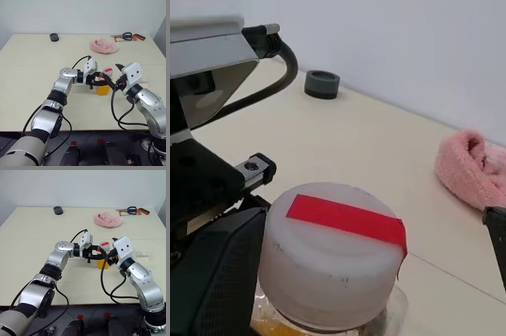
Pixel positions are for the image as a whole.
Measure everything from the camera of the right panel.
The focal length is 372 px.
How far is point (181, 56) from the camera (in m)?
0.095
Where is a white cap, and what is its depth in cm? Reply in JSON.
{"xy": [331, 251], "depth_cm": 9.6}
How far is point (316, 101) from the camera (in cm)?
62.1
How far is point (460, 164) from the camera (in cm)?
39.7
